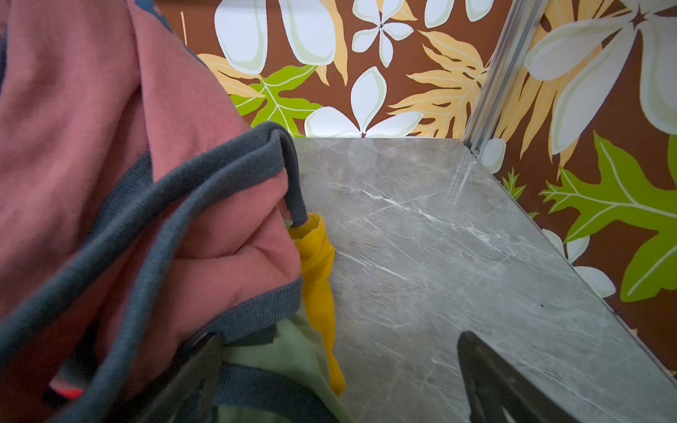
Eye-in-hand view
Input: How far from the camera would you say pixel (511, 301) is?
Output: 21.5 cm
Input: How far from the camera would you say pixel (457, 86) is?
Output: 43.1 cm
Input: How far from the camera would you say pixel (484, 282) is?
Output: 22.8 cm
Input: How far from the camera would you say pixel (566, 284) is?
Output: 22.9 cm
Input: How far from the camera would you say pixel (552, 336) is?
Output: 19.4 cm
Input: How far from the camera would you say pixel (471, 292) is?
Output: 22.1 cm
